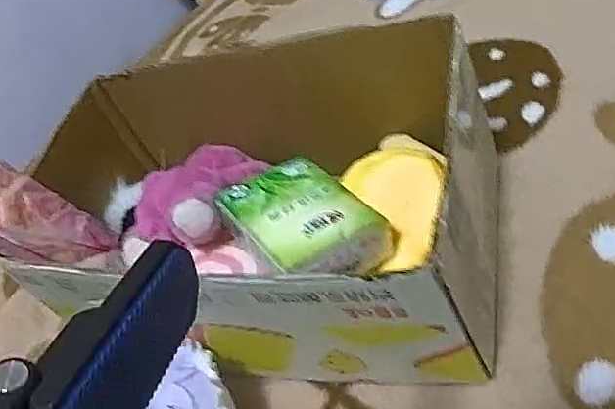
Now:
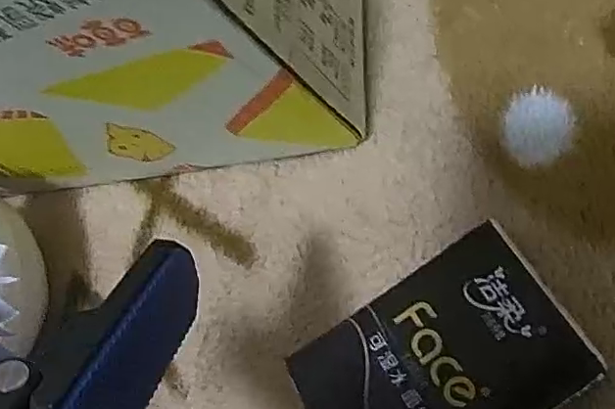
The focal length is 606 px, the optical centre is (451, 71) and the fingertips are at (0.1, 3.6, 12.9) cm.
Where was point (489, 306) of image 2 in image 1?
out of view
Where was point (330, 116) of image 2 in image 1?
[479, 365]
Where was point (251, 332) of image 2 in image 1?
out of view
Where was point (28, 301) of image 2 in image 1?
out of view
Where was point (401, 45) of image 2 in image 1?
[518, 324]
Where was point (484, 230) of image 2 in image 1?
out of view
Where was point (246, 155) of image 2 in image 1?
[411, 379]
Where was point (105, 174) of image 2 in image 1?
[298, 374]
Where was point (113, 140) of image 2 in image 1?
[328, 358]
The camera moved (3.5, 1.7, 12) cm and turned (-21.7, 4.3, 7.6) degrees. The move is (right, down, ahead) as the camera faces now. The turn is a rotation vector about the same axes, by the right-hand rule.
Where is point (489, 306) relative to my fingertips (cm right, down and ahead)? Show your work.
Match in image 1: out of view, so can't triangulate
Depth by eye ≈ 12.7 cm
Right of the camera ≈ 0.8 cm
Down from the camera ≈ 5.2 cm
Offset = (right, down, depth) − fingertips = (0.8, 5.2, 12.7) − (0.1, 3.6, 12.9) = (0.7, 1.6, -0.2) cm
Would closing now pinch that exact spot? maybe
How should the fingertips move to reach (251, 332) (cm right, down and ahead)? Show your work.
Match in image 1: out of view, so can't triangulate
Depth by eye ≈ 15.7 cm
Right of the camera ≈ -5.8 cm
Down from the camera ≈ 7.6 cm
Offset = (right, down, depth) − fingertips = (-5.8, 7.6, 15.7) − (0.1, 3.6, 12.9) = (-5.9, 4.0, 2.8) cm
Would closing now pinch that exact spot? no
